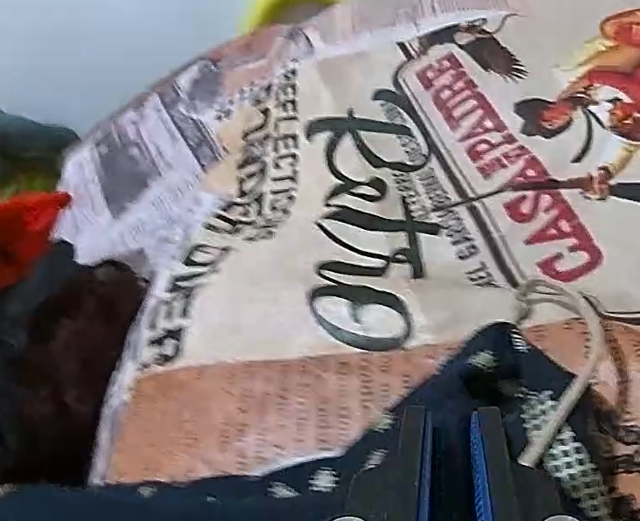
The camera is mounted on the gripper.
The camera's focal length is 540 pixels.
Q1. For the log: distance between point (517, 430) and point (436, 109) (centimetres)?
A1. about 30.3 centimeters

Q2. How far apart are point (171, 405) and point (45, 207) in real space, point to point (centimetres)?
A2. about 19.8 centimeters

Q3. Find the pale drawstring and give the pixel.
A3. (594, 339)

